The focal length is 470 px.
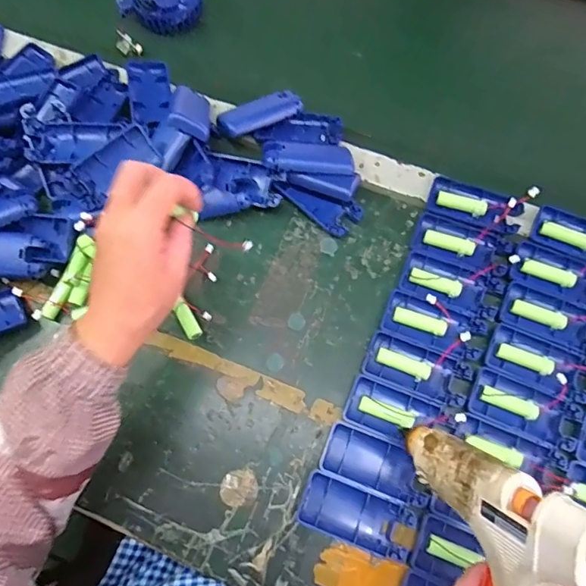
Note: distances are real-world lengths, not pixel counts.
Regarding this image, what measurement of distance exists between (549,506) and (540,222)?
12.17 inches

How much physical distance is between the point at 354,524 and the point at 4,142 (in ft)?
1.691

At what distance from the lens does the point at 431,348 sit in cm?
43.7

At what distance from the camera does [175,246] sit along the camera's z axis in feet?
1.099

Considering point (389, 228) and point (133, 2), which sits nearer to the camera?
point (389, 228)

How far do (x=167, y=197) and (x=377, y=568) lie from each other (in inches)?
13.28

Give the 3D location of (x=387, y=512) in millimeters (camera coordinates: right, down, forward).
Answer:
(81, 187, 398)

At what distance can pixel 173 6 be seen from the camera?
0.583m

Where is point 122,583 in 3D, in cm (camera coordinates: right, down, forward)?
(-16.1, 27.4, 44.0)

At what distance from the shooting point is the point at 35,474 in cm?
30.1

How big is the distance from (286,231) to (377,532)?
0.295 meters

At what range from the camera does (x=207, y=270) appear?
0.476 metres

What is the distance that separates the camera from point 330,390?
43.8 centimetres

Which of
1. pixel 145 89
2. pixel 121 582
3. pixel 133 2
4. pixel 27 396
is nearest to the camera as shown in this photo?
pixel 27 396

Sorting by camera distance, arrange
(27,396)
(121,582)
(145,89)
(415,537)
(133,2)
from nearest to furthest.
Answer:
(27,396), (415,537), (121,582), (145,89), (133,2)

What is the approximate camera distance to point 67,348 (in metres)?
0.313

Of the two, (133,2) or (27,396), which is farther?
(133,2)

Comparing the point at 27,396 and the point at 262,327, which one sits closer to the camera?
the point at 27,396

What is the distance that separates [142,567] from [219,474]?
13.6 cm

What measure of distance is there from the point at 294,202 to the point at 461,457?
29.8cm

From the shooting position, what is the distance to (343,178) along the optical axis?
0.487 m

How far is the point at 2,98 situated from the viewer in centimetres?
52.2

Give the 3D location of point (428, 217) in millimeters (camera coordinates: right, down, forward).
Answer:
(139, -78, 482)
